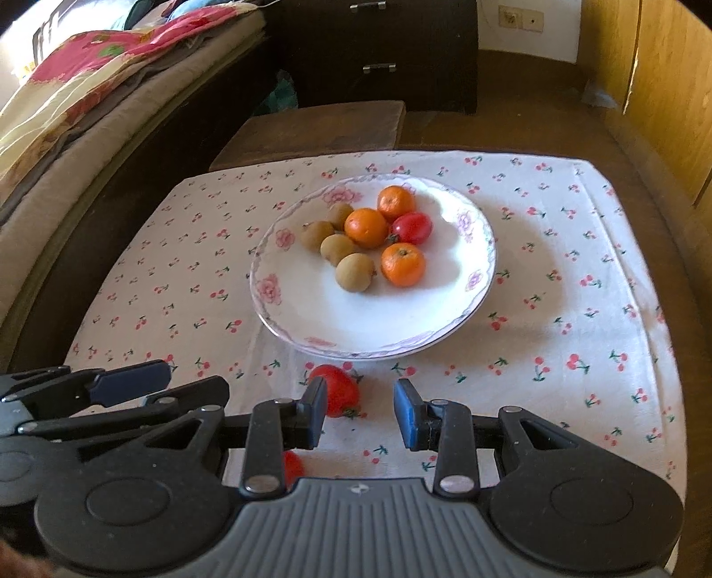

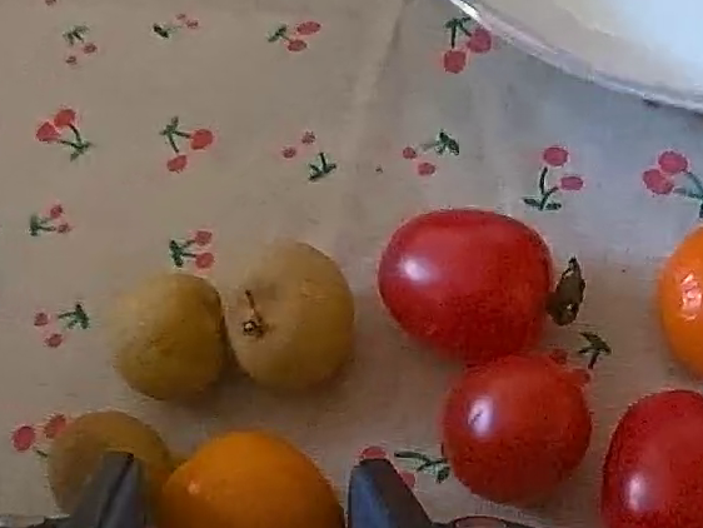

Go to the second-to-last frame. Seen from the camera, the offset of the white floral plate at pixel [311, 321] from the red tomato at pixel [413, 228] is 3.0 inches to the left, 2.8 inches down and 0.3 inches back.
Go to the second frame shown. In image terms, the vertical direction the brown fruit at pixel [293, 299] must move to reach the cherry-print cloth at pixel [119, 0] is up.
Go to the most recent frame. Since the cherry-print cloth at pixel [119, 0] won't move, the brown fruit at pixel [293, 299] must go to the left in the image to meet it.
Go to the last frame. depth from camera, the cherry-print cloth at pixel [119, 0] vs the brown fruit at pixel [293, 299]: farther
